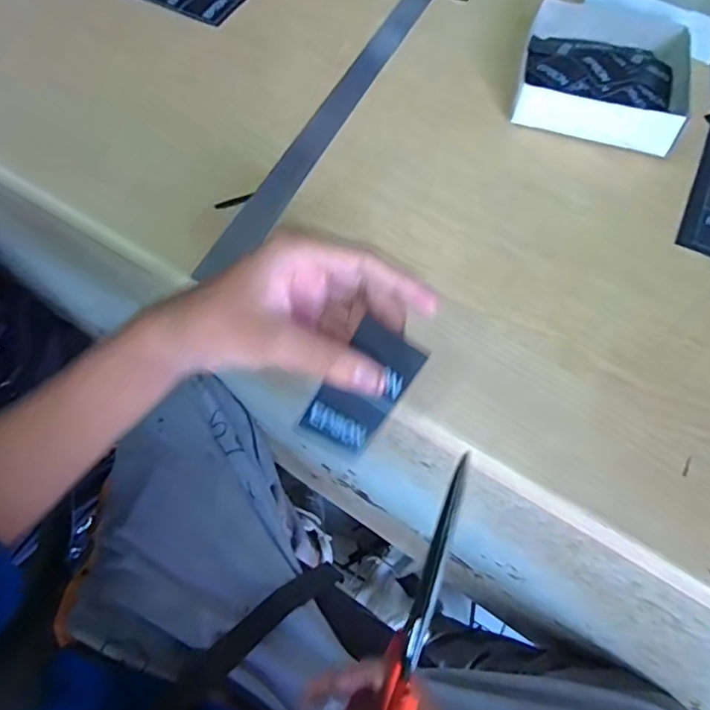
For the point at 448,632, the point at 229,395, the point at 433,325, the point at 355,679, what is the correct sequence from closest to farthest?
1. the point at 355,679
2. the point at 433,325
3. the point at 229,395
4. the point at 448,632

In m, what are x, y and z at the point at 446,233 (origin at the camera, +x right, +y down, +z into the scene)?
(0.069, -0.090, 0.430)

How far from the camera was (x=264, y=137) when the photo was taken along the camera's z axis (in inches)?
22.98

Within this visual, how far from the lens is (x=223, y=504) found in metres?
0.608

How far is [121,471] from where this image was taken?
604mm

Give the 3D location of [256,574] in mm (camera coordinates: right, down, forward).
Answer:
(-93, 210, 566)

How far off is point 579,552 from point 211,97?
52.1 cm

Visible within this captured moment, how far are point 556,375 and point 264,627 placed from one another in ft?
1.108

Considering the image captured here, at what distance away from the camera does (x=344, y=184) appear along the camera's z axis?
447 mm

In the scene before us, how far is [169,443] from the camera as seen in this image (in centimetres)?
62.1

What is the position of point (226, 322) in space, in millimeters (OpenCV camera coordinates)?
(-64, -17, 295)

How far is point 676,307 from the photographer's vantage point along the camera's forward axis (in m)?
0.406

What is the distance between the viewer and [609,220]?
44.1 centimetres

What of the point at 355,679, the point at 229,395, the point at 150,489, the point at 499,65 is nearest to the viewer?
the point at 355,679

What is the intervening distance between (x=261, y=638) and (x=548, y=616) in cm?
34.4

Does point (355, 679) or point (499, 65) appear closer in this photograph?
point (355, 679)

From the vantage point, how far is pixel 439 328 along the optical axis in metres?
0.395

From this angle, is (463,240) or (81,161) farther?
(81,161)

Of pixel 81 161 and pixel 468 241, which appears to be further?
pixel 81 161

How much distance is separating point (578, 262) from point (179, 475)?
43.3 cm

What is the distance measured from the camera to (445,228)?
43.2 cm

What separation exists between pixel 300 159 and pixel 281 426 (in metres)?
0.396

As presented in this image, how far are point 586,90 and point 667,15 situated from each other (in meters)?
0.132
